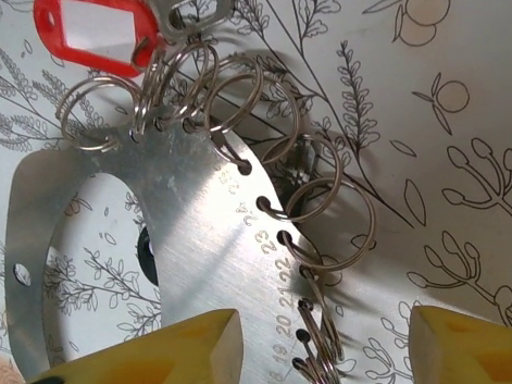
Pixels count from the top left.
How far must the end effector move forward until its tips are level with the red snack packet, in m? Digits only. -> Can't see any red snack packet
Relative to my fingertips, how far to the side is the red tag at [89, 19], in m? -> 0.068 left
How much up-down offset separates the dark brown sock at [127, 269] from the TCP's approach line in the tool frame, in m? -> Not in this picture
